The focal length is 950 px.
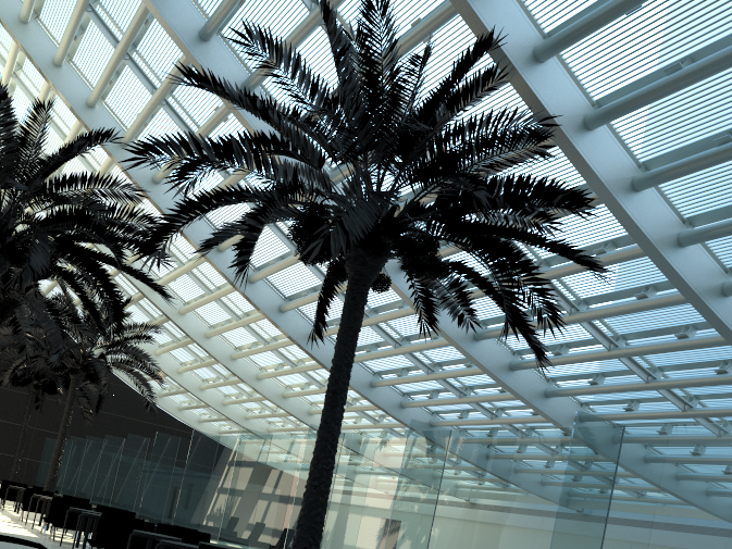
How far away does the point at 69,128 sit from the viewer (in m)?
24.4

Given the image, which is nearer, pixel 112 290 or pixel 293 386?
pixel 112 290

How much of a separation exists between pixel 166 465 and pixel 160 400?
64.5ft

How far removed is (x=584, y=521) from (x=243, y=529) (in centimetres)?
855

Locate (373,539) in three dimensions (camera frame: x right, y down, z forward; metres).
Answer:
(0.07, 3.12, 11.01)

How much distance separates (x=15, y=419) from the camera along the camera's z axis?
37314 millimetres

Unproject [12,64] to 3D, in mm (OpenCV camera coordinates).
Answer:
(-7824, -4484, 23401)

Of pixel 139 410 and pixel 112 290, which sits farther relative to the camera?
pixel 139 410

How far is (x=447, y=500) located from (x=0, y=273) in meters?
8.09

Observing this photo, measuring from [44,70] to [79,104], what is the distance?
894 millimetres

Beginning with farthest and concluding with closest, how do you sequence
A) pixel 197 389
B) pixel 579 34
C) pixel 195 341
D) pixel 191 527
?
pixel 197 389 > pixel 195 341 > pixel 191 527 > pixel 579 34

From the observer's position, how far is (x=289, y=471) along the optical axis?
46.2 feet

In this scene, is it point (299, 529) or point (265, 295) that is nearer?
point (299, 529)

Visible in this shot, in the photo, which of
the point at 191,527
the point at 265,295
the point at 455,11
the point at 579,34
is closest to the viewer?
the point at 579,34

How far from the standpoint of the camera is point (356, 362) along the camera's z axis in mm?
22422

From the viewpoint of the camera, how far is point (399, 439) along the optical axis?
11.2 m

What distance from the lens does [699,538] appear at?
6.48 metres

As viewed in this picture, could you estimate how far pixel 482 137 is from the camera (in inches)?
387

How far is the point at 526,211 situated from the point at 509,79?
1.46m

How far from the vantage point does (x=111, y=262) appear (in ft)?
50.0

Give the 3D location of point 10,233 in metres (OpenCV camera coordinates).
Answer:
(-5.07, -0.52, 14.50)

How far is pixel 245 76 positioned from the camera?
16.5 m

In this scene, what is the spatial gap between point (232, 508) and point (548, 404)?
22.0 ft
